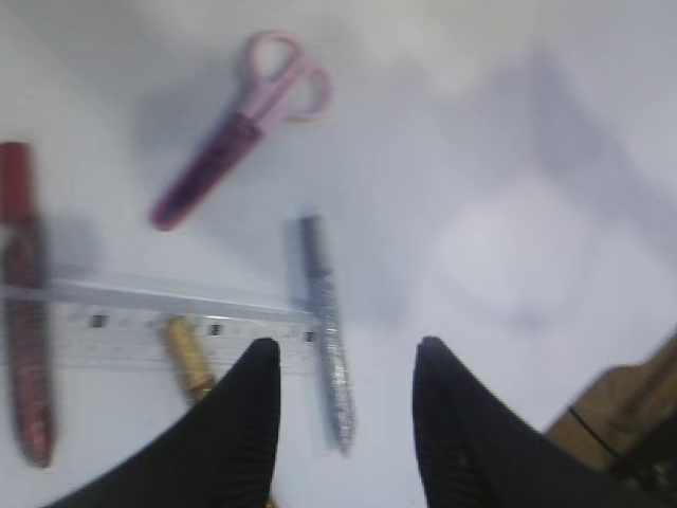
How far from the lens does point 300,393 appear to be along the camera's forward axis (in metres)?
0.27

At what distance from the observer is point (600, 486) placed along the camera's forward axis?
66 millimetres

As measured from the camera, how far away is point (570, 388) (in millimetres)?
375

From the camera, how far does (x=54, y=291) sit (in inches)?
8.54

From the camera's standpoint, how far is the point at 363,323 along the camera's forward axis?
0.967 ft

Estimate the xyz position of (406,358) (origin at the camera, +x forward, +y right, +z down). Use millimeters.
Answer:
(307, 40, 72)

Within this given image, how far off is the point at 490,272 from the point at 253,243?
165 millimetres

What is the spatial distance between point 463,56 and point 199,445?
32.8 centimetres

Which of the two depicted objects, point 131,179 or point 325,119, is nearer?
point 131,179

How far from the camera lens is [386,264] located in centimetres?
30.6

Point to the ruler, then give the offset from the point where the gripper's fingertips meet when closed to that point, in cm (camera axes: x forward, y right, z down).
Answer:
(158,306), offset (11.9, -8.6, 0.0)

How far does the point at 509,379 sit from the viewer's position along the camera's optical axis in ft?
1.14

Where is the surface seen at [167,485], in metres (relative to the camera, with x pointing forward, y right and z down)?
(0.066, -0.021, 0.031)

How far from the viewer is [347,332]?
28.9cm

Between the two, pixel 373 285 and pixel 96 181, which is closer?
pixel 96 181

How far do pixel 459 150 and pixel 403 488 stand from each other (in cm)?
20.8

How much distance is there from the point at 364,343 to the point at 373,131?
12.4 cm

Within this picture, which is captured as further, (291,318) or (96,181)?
(291,318)
